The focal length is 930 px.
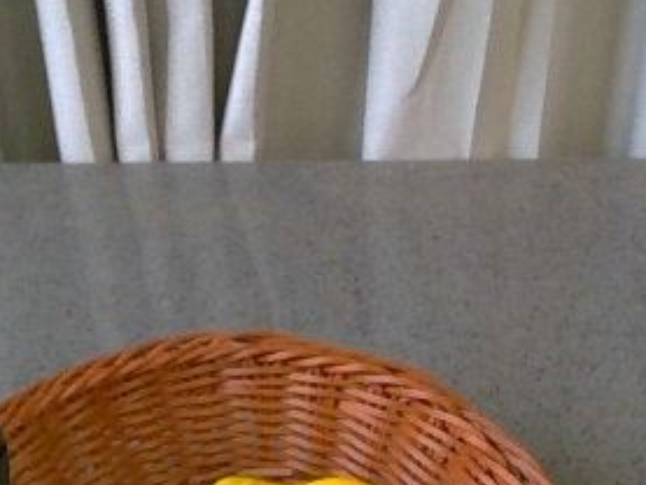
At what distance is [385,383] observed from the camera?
1.189 ft

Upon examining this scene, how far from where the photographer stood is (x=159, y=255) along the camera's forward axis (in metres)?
0.56

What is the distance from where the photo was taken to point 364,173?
0.64 m

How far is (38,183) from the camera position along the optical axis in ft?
2.07

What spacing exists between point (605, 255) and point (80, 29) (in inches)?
14.17

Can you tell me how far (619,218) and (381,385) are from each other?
28.5cm

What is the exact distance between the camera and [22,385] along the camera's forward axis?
0.46 metres

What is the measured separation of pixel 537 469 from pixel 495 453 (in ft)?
0.05

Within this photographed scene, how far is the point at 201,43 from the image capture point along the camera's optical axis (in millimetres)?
605

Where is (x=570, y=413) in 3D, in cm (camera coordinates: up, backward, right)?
(-8.1, -44.0, 11.7)

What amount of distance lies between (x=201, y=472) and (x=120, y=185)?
29.2cm

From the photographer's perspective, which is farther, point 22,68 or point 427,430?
point 22,68

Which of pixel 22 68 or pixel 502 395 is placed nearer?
pixel 502 395

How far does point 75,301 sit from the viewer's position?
51.9cm

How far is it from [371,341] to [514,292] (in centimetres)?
9.1

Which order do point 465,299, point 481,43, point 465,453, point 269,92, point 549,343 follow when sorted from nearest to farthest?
point 465,453
point 549,343
point 465,299
point 481,43
point 269,92

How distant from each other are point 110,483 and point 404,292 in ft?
0.69

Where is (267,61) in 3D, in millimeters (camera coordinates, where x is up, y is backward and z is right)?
(118, -609, -37)

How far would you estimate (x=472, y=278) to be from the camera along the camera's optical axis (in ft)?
1.75

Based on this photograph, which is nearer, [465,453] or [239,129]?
[465,453]

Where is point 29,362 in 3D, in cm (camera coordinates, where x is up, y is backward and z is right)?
(-6.2, -47.7, -15.1)

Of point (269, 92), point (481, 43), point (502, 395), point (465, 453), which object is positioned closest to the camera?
point (465, 453)

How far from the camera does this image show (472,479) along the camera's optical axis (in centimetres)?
33.7
